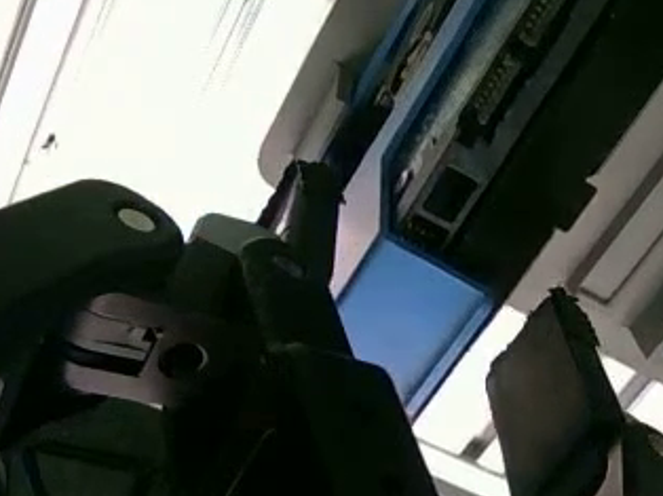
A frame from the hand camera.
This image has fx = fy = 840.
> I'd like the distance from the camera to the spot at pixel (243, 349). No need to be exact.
10 cm
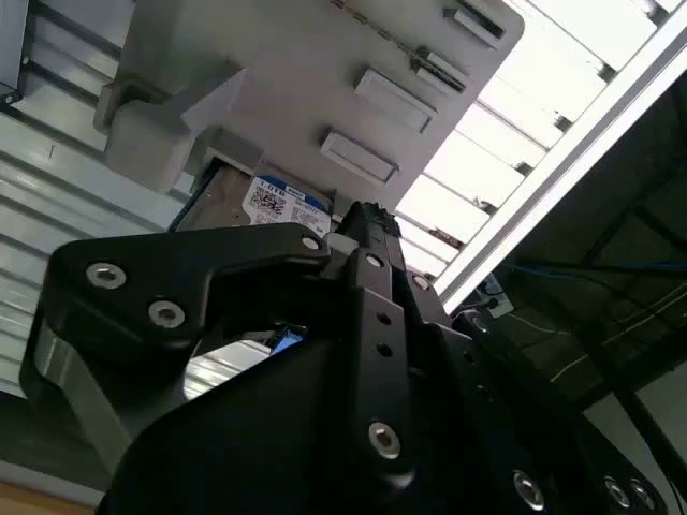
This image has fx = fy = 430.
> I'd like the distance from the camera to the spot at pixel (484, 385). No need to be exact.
9 cm
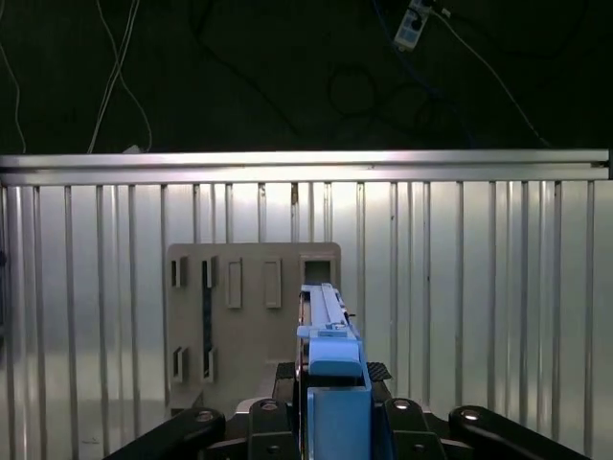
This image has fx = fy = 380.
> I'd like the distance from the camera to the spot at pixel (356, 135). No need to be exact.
126 cm
